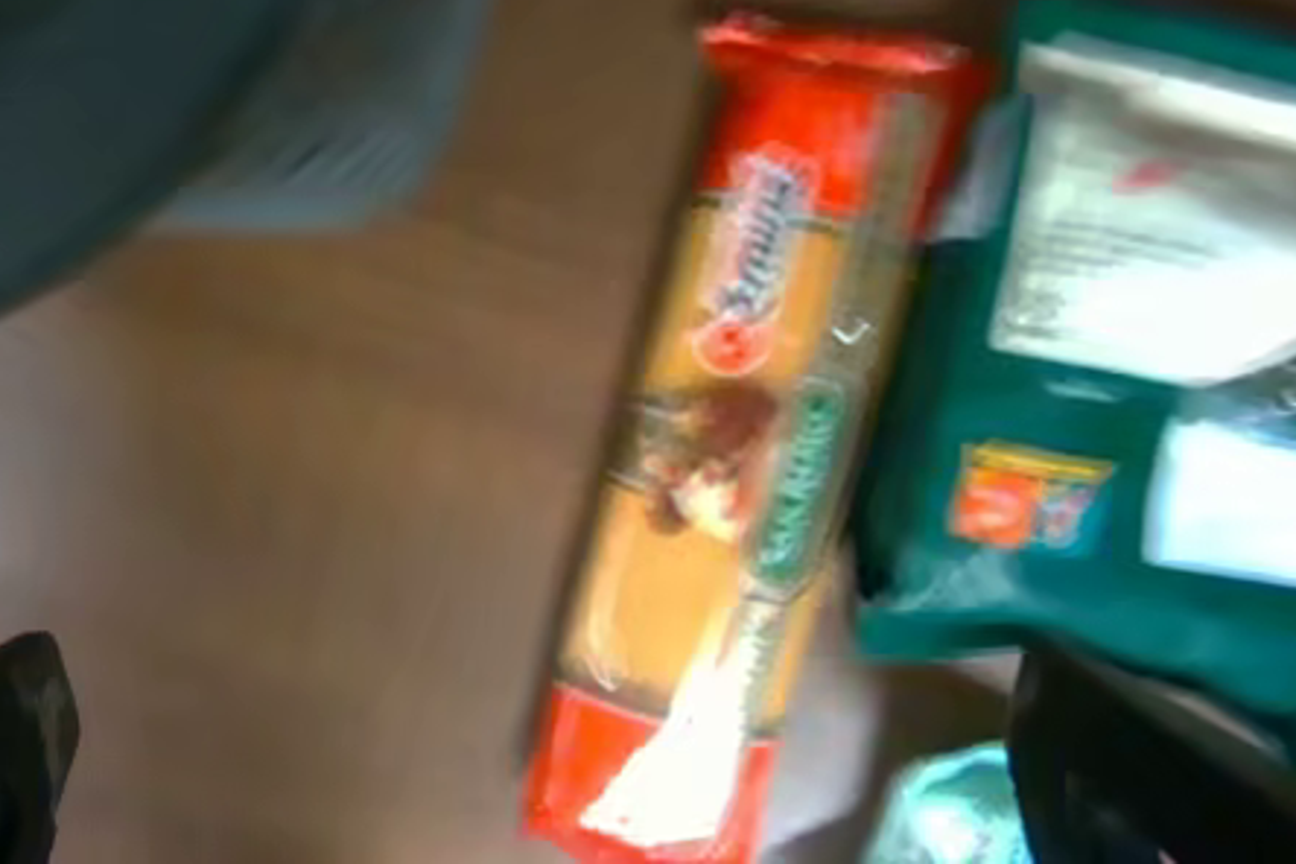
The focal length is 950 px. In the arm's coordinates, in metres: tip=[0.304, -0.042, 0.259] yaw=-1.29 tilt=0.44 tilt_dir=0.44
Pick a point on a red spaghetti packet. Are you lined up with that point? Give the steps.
Red spaghetti packet: pixel (847, 103)
Where the gripper would land: (599, 430)
Gap right in the image ≈ 0.086 m
Gap up in the image ≈ 0.117 m
Image right, in the arm's axes = (cos(yaw), sin(yaw)) = (cos(-1.29), sin(-1.29)) = (0.277, -0.961)
Image up, in the arm's axes = (-sin(yaw), cos(yaw)) = (0.961, 0.277)
Move = gap right × image right + gap up × image up = 0.086 × (0.277, -0.961) + 0.117 × (0.961, 0.277) = (0.136, -0.050) m
Goal = tip + move = (0.304, -0.042) + (0.136, -0.050) = (0.440, -0.092) m
Distance to move = √(0.136² + (-0.050)²) = 0.145 m
Lined up (within 0.02 m)? 0.145 ≥ 0.02, so no
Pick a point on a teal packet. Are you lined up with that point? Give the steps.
Teal packet: pixel (1171, 486)
Where the gripper would land: (599, 430)
Gap right in the image ≈ 0.178 m
Gap up in the image ≈ -0.010 m
Image right, in the arm's axes = (cos(yaw), sin(yaw)) = (cos(-1.29), sin(-1.29)) = (0.277, -0.961)
Image up, in the arm's axes = (-sin(yaw), cos(yaw)) = (0.961, 0.277)
Move = gap right × image right + gap up × image up = 0.178 × (0.277, -0.961) + (-0.010) × (0.961, 0.277) = (0.040, -0.174) m
Goal = tip + move = (0.304, -0.042) + (0.040, -0.174) = (0.344, -0.216) m
Distance to move = √(0.040² + (-0.174)²) = 0.179 m
Lined up (within 0.02 m)? 0.179 ≥ 0.02, so no
